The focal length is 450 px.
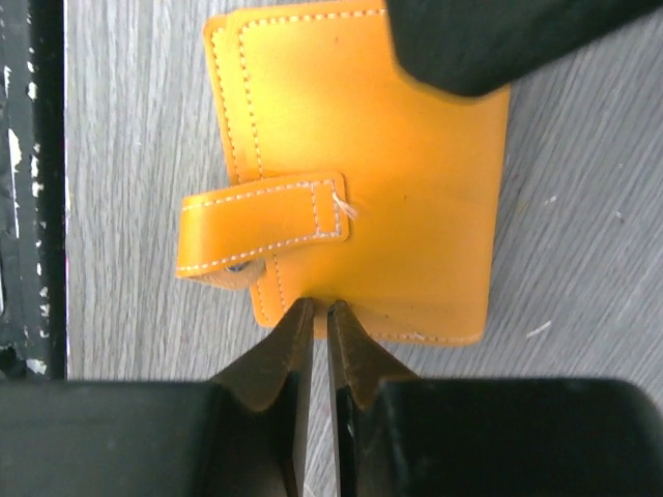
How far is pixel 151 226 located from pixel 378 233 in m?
0.082

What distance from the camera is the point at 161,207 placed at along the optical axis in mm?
155

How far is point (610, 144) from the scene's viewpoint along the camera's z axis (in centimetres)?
13.2

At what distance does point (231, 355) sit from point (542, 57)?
16.0 cm

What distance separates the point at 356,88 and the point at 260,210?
0.041 meters

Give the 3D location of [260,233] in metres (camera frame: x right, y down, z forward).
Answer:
(-0.019, -0.004, 0.123)

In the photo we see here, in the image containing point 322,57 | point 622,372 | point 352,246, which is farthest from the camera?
point 622,372

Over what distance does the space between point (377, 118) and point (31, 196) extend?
12.6cm

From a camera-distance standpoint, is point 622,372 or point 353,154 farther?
point 622,372

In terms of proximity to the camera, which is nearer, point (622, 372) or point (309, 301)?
point (309, 301)

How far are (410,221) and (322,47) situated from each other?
2.06 inches

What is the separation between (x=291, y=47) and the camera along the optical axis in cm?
11.3

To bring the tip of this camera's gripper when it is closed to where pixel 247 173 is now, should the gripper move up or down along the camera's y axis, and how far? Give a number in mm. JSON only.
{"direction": "up", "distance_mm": 42}

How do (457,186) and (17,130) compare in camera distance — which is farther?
(17,130)

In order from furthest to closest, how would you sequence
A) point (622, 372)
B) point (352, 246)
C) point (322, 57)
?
point (622, 372) > point (352, 246) > point (322, 57)

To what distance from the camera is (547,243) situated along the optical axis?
147 mm

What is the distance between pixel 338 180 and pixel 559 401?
0.321 ft

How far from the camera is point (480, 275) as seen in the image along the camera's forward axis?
138 mm

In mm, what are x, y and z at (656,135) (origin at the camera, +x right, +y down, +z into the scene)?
(94, -33, 130)

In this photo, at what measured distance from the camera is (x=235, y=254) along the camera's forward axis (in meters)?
0.122

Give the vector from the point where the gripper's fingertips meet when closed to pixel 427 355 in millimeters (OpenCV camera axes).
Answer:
(41, 21, 21)

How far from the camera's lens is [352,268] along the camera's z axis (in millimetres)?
138

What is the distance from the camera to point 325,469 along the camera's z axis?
0.201 m

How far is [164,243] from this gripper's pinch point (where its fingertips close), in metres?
0.061

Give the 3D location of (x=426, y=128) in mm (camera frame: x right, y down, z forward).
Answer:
(25, -32, 119)

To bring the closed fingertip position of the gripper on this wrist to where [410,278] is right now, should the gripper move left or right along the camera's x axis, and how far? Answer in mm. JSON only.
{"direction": "right", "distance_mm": 29}

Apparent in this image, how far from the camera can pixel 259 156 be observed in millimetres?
126
